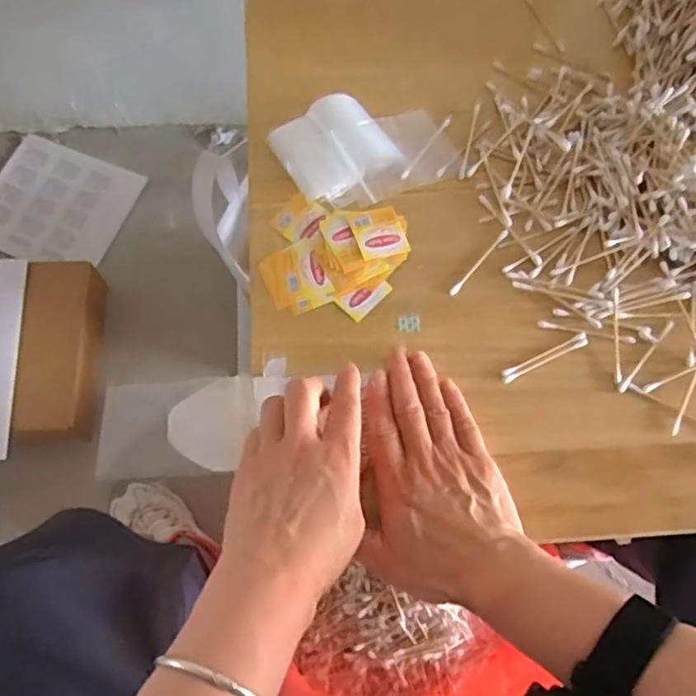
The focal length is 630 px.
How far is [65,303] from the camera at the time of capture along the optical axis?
3.220 feet

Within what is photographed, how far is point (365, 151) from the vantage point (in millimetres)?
504

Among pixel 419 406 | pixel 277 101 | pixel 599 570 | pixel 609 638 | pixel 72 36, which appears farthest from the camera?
pixel 72 36

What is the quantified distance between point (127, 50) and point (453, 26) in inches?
29.04

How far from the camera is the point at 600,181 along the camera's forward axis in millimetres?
517

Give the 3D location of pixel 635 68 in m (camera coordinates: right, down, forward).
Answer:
(0.257, -0.250, 0.563)

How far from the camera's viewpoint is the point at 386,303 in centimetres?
47.9

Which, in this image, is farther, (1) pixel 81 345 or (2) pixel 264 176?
(1) pixel 81 345

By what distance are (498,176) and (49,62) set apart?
948 millimetres

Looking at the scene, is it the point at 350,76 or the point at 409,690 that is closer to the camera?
the point at 350,76

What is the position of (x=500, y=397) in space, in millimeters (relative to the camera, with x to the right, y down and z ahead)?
(111, 36, 461)

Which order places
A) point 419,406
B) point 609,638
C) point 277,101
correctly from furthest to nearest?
1. point 277,101
2. point 419,406
3. point 609,638

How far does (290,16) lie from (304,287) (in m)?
0.264

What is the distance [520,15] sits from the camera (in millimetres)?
577

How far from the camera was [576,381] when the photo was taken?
472mm

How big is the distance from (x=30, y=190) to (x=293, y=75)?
2.681ft

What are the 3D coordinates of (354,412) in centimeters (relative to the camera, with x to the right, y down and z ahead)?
(0.4, 4.1, 39.6)

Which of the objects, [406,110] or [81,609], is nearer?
[81,609]

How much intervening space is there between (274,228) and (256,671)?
1.045ft

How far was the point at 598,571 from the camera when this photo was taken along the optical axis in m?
0.940

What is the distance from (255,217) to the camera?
0.498 meters

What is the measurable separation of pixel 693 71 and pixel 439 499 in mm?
436

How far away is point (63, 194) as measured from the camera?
115.3cm
